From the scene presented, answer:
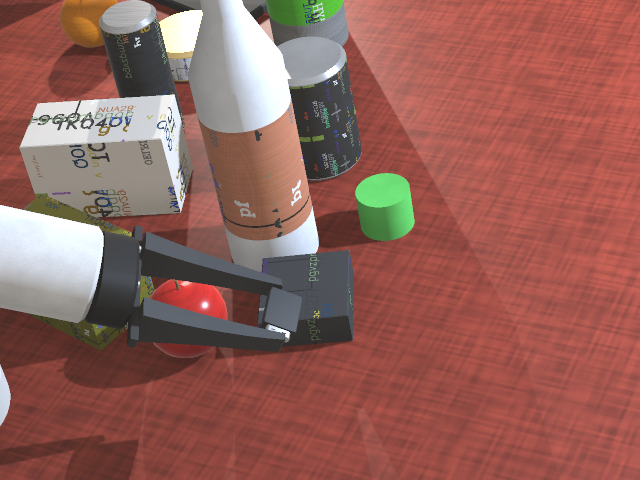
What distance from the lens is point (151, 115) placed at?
1.386 meters

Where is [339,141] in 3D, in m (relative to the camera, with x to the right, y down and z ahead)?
(0.017, -0.087, 1.392)

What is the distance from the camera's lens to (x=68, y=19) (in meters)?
1.615

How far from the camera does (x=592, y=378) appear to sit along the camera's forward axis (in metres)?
1.180

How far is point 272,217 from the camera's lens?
1.286 metres

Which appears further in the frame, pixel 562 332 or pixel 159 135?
pixel 159 135

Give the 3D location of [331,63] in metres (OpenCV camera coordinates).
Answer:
(0.010, -0.152, 1.358)

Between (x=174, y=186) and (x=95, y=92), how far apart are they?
0.774ft

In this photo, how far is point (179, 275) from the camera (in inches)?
44.50

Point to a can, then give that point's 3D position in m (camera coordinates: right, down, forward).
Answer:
(137,51), at (-0.164, -0.170, 1.423)

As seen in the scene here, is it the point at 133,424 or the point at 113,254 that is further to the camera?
the point at 133,424

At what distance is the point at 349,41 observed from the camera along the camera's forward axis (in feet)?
5.199

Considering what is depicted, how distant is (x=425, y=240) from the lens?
133.1 cm

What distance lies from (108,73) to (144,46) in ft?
0.630

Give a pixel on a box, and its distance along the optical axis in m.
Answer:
(319, 294), 1.255 m

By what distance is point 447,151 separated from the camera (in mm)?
1421

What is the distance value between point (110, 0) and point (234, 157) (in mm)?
442

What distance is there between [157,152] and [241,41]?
0.202 meters
